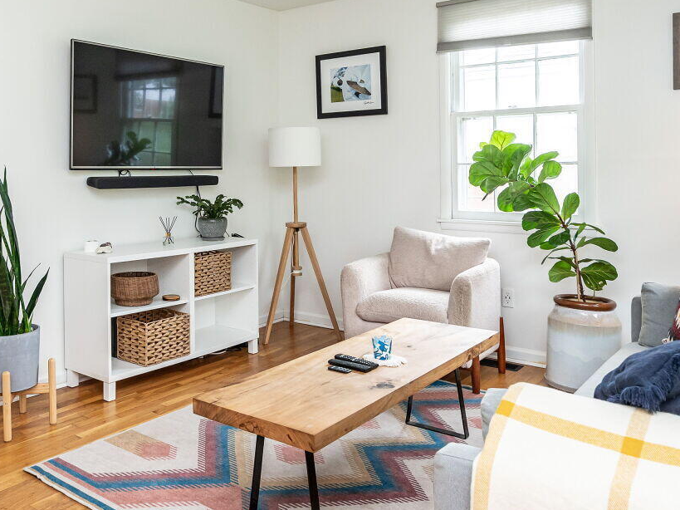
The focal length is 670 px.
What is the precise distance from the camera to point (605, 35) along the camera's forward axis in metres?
3.86

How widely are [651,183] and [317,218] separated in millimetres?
2238

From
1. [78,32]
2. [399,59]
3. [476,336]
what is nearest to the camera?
[476,336]

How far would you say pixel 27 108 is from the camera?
3331 mm

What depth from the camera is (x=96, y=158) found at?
361 cm

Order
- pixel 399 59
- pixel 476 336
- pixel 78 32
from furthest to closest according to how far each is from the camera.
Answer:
pixel 399 59 > pixel 78 32 > pixel 476 336

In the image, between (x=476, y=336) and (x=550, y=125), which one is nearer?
(x=476, y=336)

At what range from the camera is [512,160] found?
3782 mm

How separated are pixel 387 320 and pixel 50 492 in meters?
2.04

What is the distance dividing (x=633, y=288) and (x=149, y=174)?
286cm

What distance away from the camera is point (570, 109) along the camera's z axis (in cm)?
404

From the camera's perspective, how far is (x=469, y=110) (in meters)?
4.37

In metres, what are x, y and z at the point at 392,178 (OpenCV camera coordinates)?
(0.35, -0.53, 4.68)

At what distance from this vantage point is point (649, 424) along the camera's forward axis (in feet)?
4.34

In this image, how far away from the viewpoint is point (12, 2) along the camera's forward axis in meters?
3.23

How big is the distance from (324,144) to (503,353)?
1990mm

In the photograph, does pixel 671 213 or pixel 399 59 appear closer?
pixel 671 213

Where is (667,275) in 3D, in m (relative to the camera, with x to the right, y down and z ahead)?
(1.73, 0.10, 3.80)

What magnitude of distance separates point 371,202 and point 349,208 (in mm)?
195

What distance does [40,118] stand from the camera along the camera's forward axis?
3394mm

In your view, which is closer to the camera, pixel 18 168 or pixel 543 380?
pixel 18 168

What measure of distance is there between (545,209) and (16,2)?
9.65ft

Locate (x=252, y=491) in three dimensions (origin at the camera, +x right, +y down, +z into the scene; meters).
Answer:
(-0.28, 0.76, 2.16)
